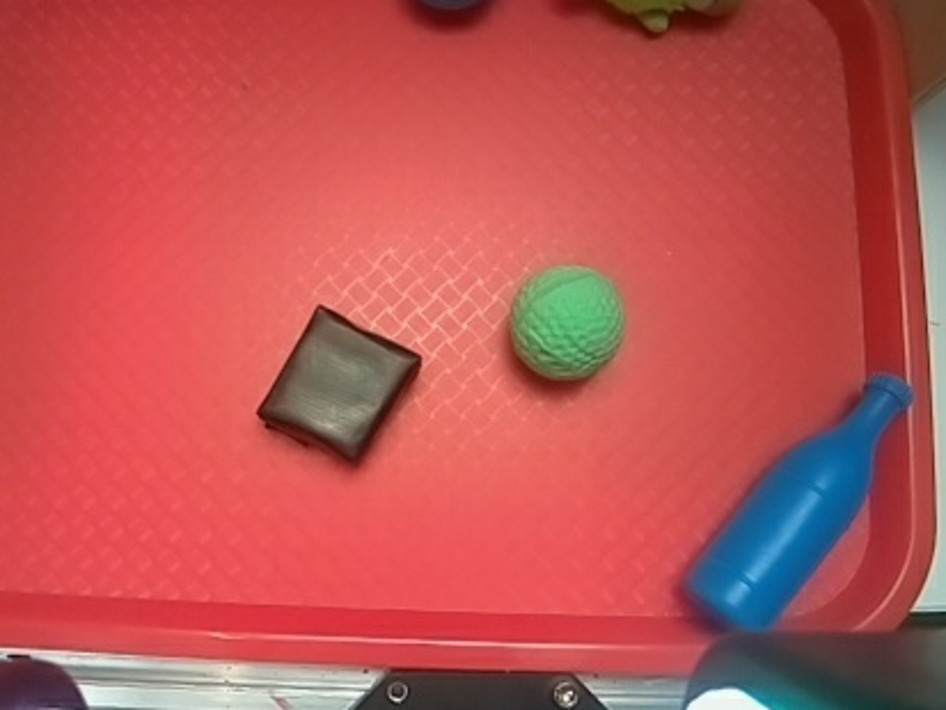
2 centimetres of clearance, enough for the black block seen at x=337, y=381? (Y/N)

N

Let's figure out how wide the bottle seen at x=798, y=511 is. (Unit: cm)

About 3.4 centimetres across.

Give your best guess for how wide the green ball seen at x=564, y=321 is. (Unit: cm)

That'd be about 4.0 centimetres.

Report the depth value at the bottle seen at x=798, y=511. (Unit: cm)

About 26.7 centimetres.

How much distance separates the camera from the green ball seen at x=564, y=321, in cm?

That's 26.4 centimetres.

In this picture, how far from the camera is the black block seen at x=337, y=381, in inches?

The depth is 11.1 inches.

